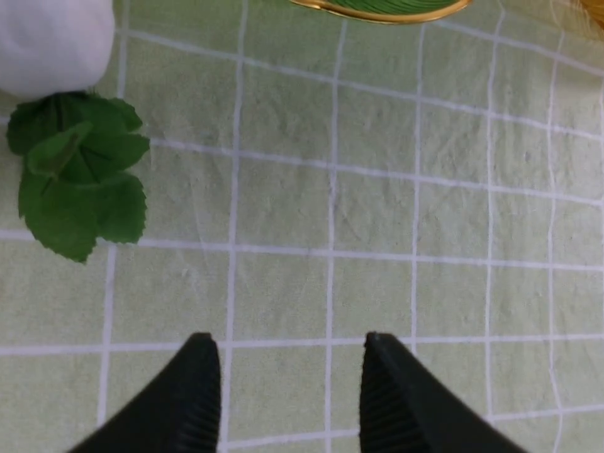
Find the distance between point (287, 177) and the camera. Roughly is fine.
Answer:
25 cm.
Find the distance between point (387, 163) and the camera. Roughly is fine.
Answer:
28 cm.
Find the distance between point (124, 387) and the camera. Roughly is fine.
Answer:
21 cm.
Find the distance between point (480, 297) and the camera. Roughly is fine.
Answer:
30 cm.
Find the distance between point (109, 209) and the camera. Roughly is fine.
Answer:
21 cm.
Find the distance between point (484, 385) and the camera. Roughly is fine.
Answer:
29 cm.
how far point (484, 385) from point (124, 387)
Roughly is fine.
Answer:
18 cm.
